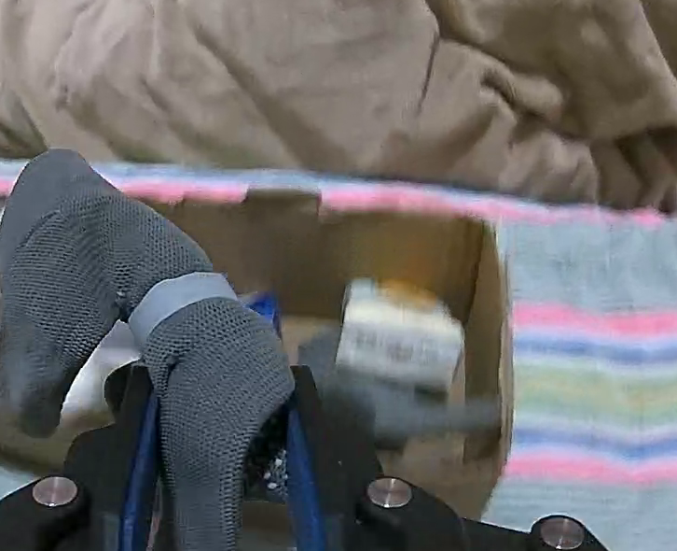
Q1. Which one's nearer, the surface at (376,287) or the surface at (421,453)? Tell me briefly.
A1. The nearer one is the surface at (421,453).

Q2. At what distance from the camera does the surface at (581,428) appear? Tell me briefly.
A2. The camera is 9.8 inches from the surface at (581,428).

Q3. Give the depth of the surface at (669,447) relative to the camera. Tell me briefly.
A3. 9.6 inches, roughly.

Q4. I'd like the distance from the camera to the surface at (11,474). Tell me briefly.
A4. Roughly 8.2 inches from the viewpoint.

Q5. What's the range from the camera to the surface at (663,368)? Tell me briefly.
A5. About 10.7 inches from the camera.

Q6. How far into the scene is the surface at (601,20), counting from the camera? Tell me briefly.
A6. Roughly 11.7 inches from the viewpoint.

